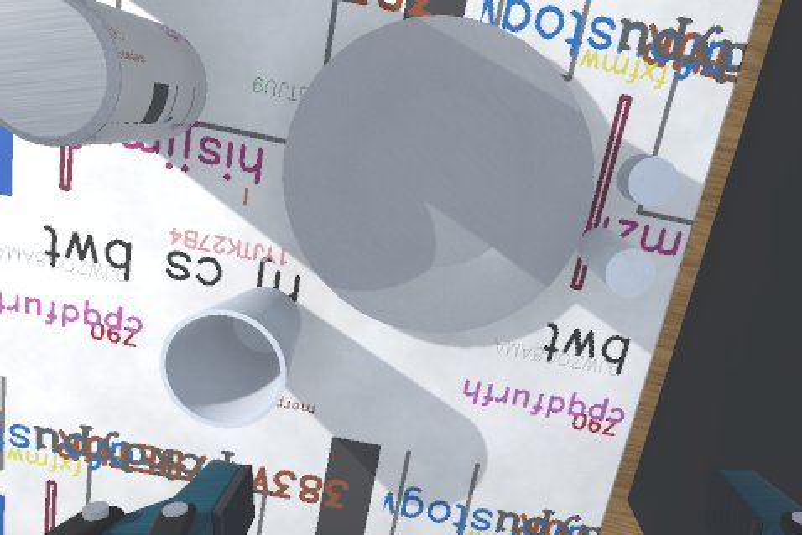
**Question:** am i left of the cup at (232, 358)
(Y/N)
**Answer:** N.

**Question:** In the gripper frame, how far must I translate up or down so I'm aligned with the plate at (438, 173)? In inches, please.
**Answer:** That's 2.6 in up, gripper frame.

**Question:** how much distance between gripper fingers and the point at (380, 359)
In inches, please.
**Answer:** About 11.9 in.

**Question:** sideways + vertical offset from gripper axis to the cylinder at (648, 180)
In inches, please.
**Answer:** 4.4 in to the right and 2.4 in up should do it.

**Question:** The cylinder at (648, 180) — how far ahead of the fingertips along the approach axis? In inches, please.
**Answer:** Still 10.2 in.

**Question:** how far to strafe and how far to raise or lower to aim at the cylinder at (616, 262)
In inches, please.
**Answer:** Needs 3.3 in to the right and 0.8 in up to point at the cylinder at (616, 262).

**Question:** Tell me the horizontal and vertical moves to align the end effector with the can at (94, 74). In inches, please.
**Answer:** Shift 6.1 in to the left and 4.3 in up.

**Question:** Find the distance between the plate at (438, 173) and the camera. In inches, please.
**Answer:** 16.4 in, roughly.

